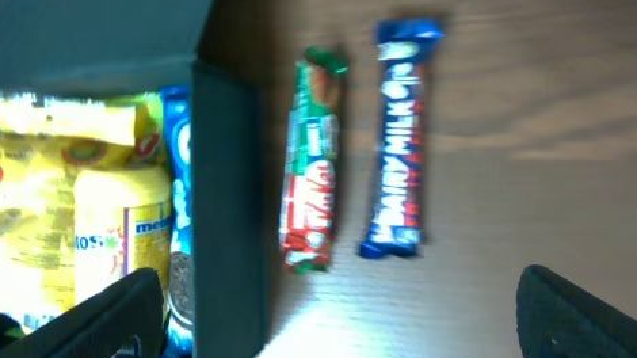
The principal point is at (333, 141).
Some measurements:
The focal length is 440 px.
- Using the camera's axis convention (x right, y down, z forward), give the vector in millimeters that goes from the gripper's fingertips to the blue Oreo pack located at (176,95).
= (-102, -65, 193)
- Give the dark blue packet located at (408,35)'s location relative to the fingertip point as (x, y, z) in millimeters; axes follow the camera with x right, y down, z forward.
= (45, -98, 167)
